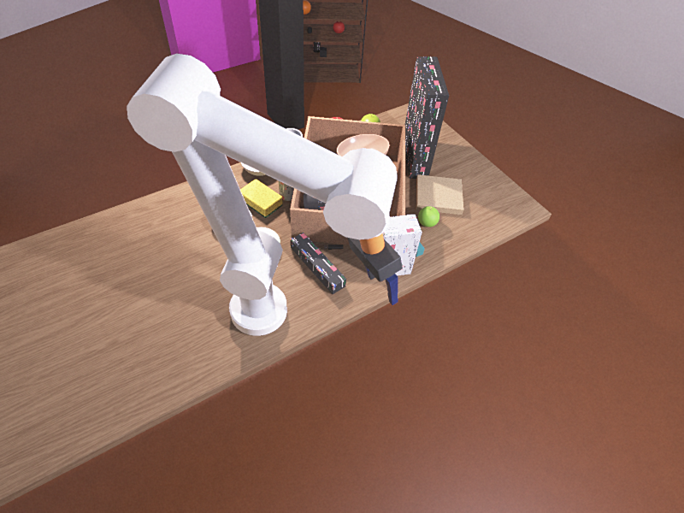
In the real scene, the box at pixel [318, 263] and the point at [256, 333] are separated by 0.24 metres, point to point.
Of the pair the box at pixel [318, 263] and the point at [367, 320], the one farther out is the point at [367, 320].
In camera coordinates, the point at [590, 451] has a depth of 1.97 metres.
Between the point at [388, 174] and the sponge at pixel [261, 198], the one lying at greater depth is the sponge at pixel [261, 198].
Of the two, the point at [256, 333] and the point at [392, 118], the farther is the point at [392, 118].
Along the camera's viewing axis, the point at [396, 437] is 1.97 metres out.
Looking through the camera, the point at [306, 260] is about 1.33 metres away.
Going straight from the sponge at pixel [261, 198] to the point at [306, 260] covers 0.25 metres.
